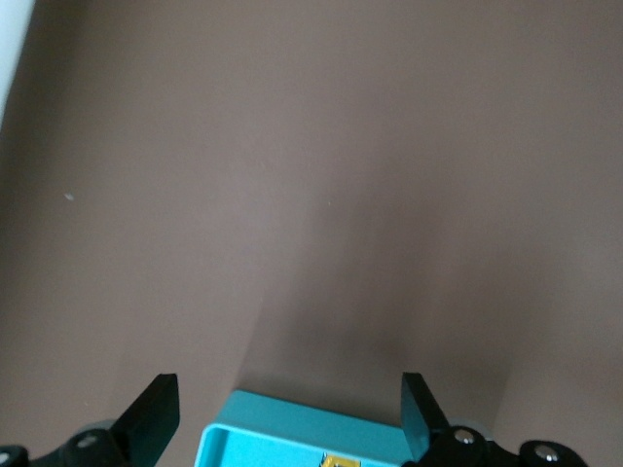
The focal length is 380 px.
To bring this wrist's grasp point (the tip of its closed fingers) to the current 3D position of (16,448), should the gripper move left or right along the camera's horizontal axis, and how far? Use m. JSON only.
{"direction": "left", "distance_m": 0.070}

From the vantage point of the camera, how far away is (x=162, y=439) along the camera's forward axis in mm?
136

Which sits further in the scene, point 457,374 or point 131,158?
point 457,374

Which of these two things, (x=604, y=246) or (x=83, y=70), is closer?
(x=83, y=70)

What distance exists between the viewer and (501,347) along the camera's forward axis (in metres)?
0.485

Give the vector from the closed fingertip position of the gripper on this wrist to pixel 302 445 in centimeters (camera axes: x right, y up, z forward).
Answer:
(-0.2, -14.9, 21.8)

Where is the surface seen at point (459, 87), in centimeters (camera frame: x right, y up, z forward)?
(18.2, 18.8, 46.8)

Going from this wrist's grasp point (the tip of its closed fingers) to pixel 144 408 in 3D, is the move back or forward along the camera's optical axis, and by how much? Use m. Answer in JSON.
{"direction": "back", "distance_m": 0.041}

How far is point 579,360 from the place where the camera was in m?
0.491

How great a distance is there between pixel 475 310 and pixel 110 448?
46.3cm

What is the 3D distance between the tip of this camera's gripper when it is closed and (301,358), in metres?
0.323

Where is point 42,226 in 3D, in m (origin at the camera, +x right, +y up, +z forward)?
(-0.330, 0.014, 0.453)

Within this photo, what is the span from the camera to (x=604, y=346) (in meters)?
0.491

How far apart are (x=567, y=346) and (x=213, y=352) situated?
0.457 metres

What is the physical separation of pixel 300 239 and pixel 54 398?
0.362 m

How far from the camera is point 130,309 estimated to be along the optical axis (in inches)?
18.21

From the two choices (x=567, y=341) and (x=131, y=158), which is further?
(x=567, y=341)

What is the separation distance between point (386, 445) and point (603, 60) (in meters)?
0.544

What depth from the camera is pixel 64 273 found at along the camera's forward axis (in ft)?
1.499

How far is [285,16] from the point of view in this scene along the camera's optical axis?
455 millimetres

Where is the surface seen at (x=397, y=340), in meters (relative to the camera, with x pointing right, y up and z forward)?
(0.106, -0.130, 0.479)

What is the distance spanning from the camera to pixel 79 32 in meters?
0.446

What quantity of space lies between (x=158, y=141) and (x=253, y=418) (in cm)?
34.0

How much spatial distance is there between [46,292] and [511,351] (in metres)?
0.590

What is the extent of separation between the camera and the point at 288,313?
0.471m
